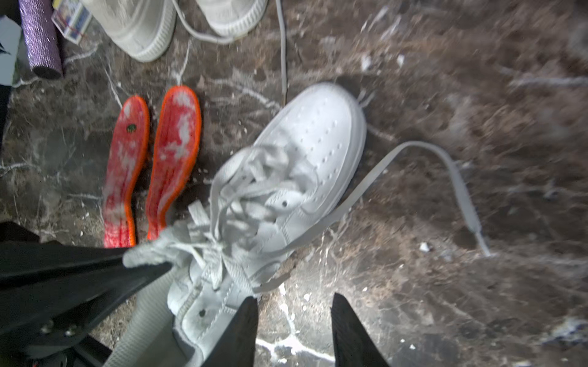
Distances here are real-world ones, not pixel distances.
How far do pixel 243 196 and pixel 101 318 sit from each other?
126mm

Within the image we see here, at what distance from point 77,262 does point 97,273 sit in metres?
0.01

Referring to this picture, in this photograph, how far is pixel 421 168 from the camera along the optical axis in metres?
0.18

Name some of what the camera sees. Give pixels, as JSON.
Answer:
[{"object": "loose lace", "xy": [462, 197]}]

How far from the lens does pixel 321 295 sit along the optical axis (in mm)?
201

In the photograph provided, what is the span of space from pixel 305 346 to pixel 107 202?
11.64 inches

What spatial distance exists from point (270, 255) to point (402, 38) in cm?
21.3

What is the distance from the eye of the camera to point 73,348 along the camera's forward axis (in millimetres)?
315

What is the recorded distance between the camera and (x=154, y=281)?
151mm

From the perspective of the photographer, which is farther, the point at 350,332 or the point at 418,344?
the point at 418,344

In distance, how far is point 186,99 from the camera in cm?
25.9

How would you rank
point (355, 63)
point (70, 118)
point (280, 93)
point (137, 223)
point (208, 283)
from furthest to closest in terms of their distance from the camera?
1. point (70, 118)
2. point (137, 223)
3. point (280, 93)
4. point (355, 63)
5. point (208, 283)

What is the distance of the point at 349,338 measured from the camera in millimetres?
69

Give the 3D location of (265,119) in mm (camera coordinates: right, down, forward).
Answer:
(-29, -72, 232)

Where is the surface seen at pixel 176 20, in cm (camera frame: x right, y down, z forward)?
(-15.8, -21.7, 28.5)

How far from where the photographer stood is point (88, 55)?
0.35 meters

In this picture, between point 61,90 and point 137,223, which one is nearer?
point 137,223

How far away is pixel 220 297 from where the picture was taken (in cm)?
12.4
